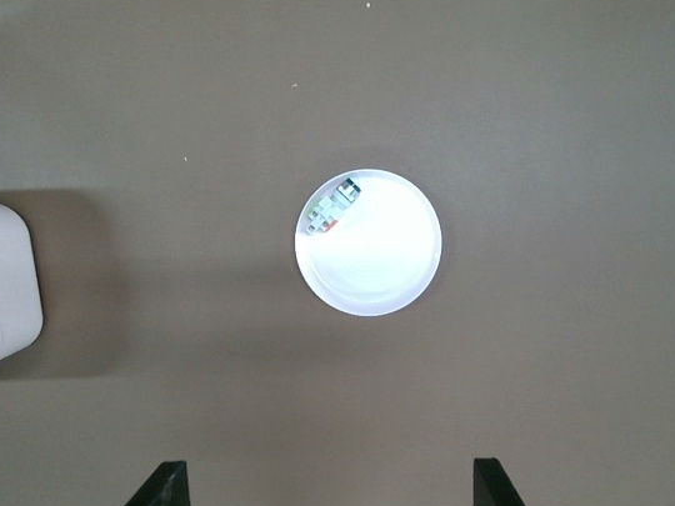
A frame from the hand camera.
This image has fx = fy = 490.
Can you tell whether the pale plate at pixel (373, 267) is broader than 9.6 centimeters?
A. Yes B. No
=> A
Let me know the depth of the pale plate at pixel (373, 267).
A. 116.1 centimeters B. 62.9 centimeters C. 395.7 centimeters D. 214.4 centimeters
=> B
